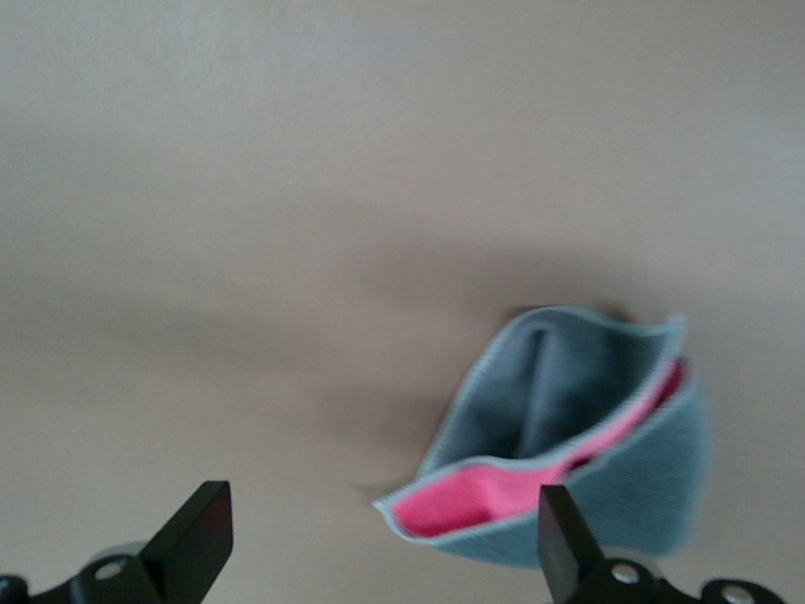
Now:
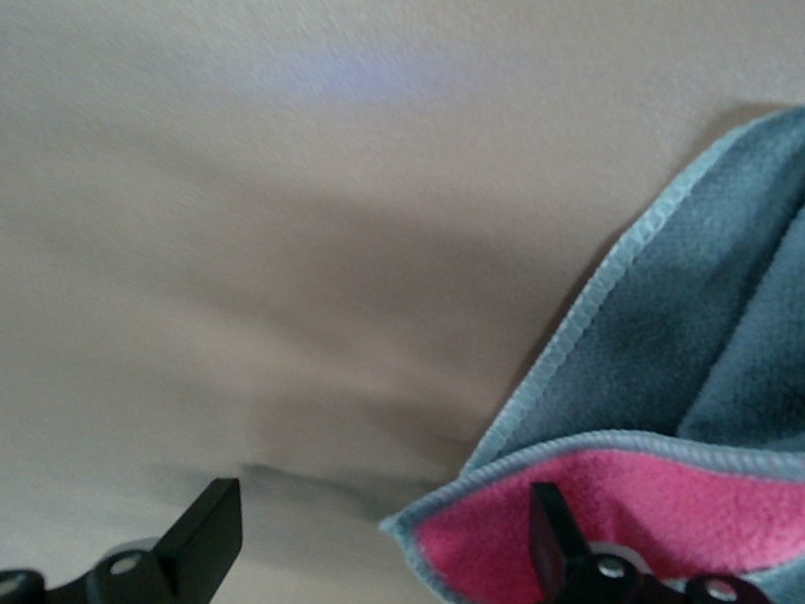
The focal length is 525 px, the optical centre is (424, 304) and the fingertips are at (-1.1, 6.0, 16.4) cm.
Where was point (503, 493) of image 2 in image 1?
[435, 487]
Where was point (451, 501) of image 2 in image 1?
[411, 492]
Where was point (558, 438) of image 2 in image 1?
[457, 460]
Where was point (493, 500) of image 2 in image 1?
[430, 490]
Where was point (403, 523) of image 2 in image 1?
[388, 507]
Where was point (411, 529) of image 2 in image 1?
[390, 506]
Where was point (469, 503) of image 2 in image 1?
[419, 492]
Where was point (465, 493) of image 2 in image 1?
[418, 488]
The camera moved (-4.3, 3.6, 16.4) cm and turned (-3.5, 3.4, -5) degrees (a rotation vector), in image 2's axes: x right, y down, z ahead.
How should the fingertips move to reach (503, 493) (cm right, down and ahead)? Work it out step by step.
In image 1: (435, 487)
Lens distortion: small
With the camera's turn undone = (435, 487) rotated by (3.5, -3.4, 5) degrees = (390, 451)
Shift in x = 390 - 503 = -113 px
Pixels from centre = 390 - 424 = -34 px
Depth = (focal length * move right - pixels from centre * move ahead) / shift = (525 * (-4.3) - (-34) * 16.4) / (-113) = (-2257.5 - (-557.6)) / (-113) = -1699.9 / (-113) = 15.0 cm
Right of the camera = (x - centre x) * depth / focal length = (503 - 424) * 15.0 / 525 = 2.3 cm
Down from the camera = (y - centre y) * depth / focal length = (493 - 304) * 15.0 / 525 = 5.4 cm
Offset = (right, down, depth) - fingertips = (2.3, 5.4, 15.0) - (-1.1, 6.0, 16.4) = (3.4, -0.6, -1.4) cm
Is that point where the fingertips would close? maybe
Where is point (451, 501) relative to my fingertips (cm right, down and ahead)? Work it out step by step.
In image 1: (411, 492)
Lens distortion: small
With the camera's turn undone = (411, 492) rotated by (3.5, -3.4, 5) degrees = (366, 454)
Shift in x = 366 - 451 = -85 px
Pixels from centre = 366 - 424 = -58 px
Depth = (focal length * move right - pixels from centre * move ahead) / shift = (525 * (-4.3) - (-58) * 16.4) / (-85) = (-2257.5 - (-951.2)) / (-85) = -1306.3 / (-85) = 15.4 cm
Right of the camera = (x - centre x) * depth / focal length = (451 - 424) * 15.4 / 525 = 0.8 cm
Down from the camera = (y - centre y) * depth / focal length = (501 - 304) * 15.4 / 525 = 5.8 cm
Offset = (right, down, depth) - fingertips = (0.8, 5.8, 15.4) - (-1.1, 6.0, 16.4) = (1.9, -0.2, -1.0) cm
Is that point where the fingertips would close? yes
